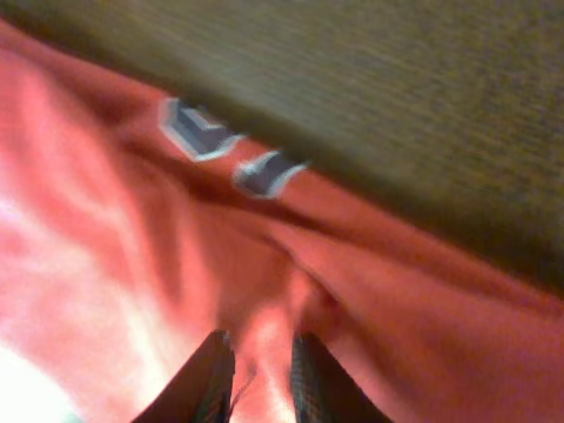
Compare the point at x=310, y=384 with the point at x=183, y=134: which one is closer to the camera? -> the point at x=310, y=384
Compare the point at x=434, y=397 with the point at x=28, y=269: which one is closer to the camera? -> the point at x=434, y=397
Compare the point at x=498, y=76 with the point at x=206, y=125: which one is closer to the camera? -> the point at x=498, y=76
Measure how far the point at x=28, y=269 and the point at x=310, y=384 are from each other. -> around 12.1 cm
Quick one: depth of the point at x=93, y=28? -> around 14.2 cm
